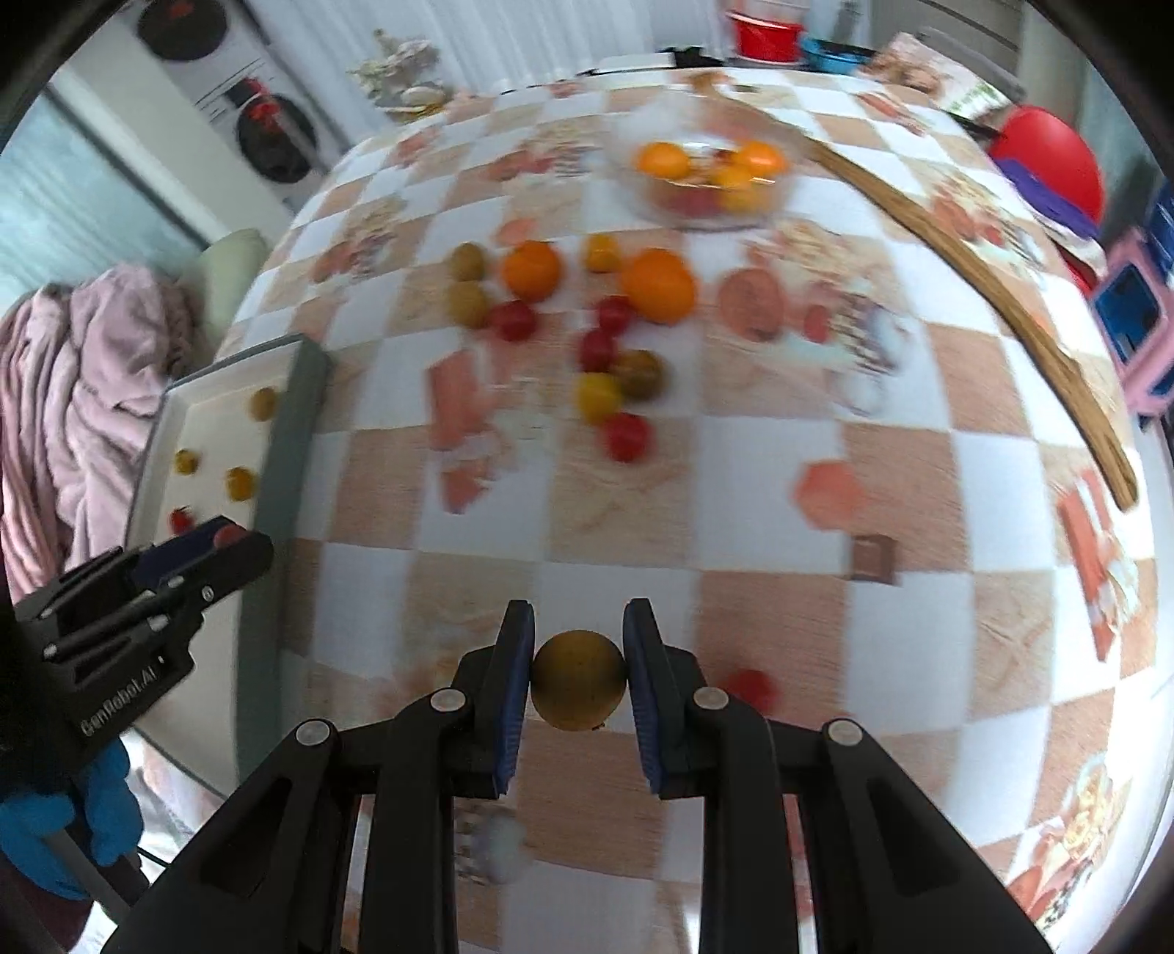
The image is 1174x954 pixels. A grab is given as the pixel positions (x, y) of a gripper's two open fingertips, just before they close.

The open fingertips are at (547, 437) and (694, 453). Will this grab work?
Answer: No

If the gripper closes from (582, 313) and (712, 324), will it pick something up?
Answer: Yes

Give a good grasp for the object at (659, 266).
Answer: [[561, 343], [696, 374]]

